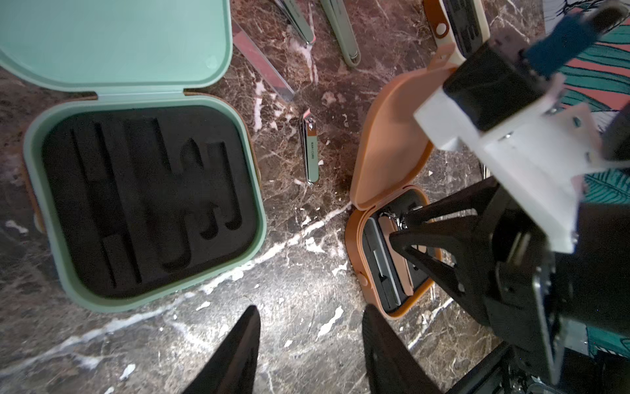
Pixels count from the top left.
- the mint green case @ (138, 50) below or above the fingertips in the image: above
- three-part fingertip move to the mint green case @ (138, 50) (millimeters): 92 left, 98 up, 77 forward
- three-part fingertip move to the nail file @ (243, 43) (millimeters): 52 left, 107 up, 143 forward
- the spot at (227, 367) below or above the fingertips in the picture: below
